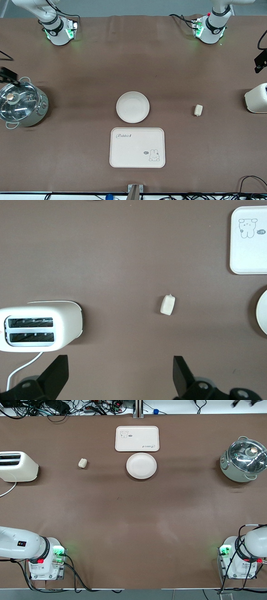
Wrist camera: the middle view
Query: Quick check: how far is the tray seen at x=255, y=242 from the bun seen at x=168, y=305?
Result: 36.2 cm.
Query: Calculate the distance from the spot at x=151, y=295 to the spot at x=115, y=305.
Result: 13.7 cm.
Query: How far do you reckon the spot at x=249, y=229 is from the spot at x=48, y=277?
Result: 71.2 cm.
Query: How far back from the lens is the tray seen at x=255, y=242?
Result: 59.2 cm.
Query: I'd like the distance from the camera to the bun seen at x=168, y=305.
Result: 58.6 cm.
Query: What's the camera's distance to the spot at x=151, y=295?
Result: 62.5 cm.
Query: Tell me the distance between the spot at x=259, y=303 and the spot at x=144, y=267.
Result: 41.1 cm.
